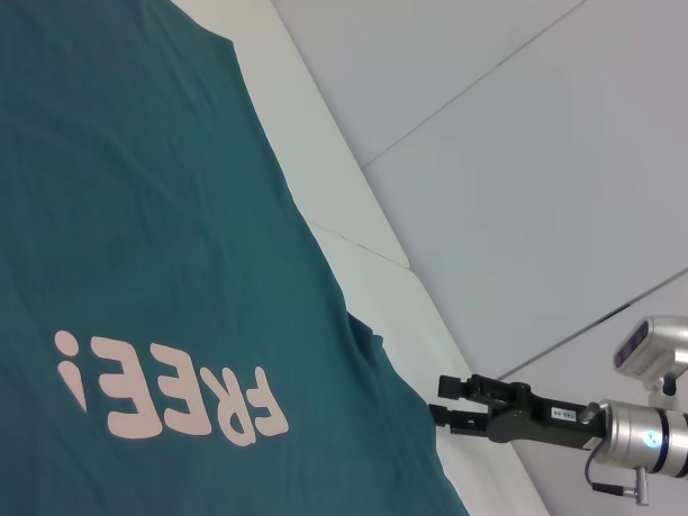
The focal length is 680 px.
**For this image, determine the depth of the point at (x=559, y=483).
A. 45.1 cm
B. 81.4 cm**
B

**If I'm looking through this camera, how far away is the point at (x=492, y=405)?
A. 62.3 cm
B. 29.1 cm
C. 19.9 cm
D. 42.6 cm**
A

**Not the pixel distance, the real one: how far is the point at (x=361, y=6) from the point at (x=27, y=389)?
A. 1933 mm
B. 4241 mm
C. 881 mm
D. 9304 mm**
C

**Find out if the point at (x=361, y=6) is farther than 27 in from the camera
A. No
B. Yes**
B

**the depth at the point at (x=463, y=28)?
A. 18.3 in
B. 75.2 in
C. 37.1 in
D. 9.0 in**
C

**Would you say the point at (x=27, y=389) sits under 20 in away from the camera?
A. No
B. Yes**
B

